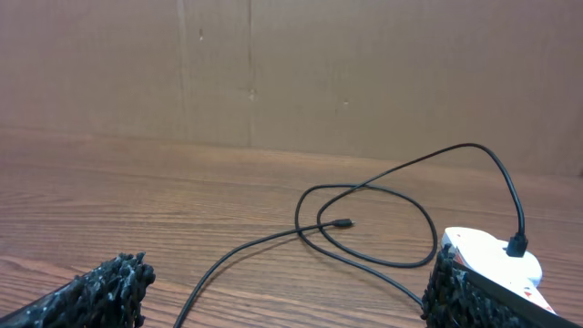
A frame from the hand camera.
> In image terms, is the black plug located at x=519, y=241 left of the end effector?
no
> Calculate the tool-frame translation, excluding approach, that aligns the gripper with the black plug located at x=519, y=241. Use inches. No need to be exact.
right 8 in, down 4 in
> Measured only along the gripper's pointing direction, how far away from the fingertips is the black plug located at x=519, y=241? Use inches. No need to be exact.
6 in
